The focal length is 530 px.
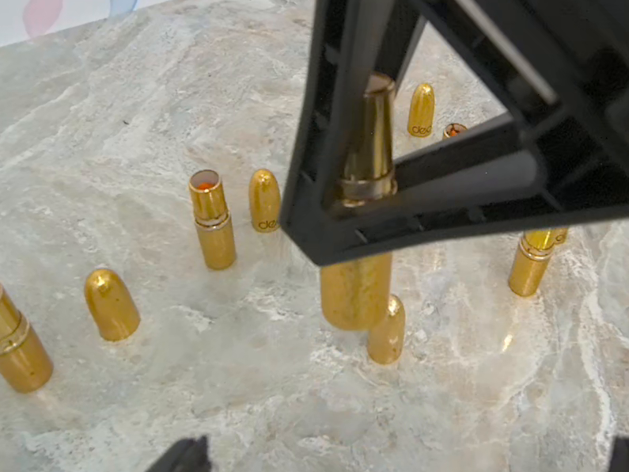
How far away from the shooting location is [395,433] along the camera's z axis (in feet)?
0.88

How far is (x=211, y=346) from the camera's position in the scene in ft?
1.00

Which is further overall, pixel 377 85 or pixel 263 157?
pixel 263 157

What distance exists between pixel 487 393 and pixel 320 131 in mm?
215

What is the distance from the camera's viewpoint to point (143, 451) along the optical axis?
274 millimetres

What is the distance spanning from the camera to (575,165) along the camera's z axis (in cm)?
7.4

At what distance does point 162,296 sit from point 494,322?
0.19m

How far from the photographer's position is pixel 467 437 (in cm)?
26.5

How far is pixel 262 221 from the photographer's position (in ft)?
1.14

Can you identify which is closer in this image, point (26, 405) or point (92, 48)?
point (26, 405)

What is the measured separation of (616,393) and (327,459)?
15.3cm

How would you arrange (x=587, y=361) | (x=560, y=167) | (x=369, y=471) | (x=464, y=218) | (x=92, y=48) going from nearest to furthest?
(x=560, y=167)
(x=464, y=218)
(x=369, y=471)
(x=587, y=361)
(x=92, y=48)

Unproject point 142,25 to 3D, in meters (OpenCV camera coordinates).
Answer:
(-0.156, -0.185, 0.510)

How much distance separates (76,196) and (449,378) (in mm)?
258

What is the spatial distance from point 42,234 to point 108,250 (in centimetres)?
4.2

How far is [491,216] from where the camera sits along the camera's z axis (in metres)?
0.09

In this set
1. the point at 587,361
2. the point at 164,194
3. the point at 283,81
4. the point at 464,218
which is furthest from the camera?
the point at 283,81

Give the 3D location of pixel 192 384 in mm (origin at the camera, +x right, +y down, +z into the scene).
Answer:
(-56, 66, 292)

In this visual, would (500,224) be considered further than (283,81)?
No

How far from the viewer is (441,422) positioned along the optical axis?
270 millimetres

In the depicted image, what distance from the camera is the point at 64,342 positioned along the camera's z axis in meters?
0.31

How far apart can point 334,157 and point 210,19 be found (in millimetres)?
459

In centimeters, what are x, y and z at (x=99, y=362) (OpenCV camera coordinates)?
(-10.3, 5.6, 30.4)
